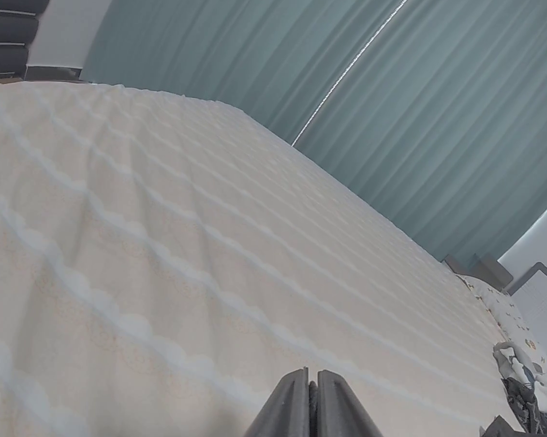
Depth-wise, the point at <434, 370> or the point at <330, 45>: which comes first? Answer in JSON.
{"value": "point at <434, 370>"}
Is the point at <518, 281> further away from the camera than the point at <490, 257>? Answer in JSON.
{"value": false}
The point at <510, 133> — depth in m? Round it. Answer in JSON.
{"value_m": 1.1}
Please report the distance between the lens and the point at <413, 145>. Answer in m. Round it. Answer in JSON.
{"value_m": 1.3}
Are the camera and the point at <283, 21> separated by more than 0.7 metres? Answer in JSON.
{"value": true}
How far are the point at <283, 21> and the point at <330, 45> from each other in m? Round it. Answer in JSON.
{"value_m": 0.3}
